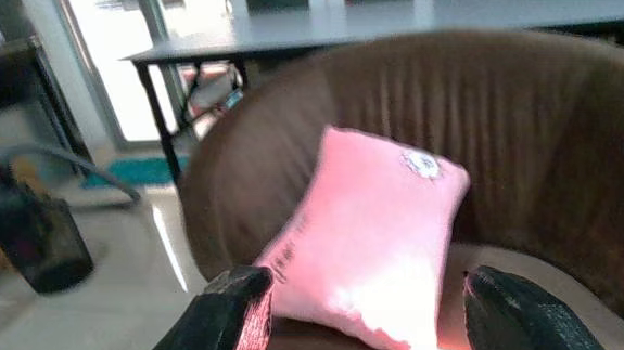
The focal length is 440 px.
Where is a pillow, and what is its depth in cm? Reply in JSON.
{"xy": [365, 237], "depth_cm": 61.8}
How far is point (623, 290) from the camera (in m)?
0.658
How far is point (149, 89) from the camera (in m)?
1.131
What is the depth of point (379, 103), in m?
0.833
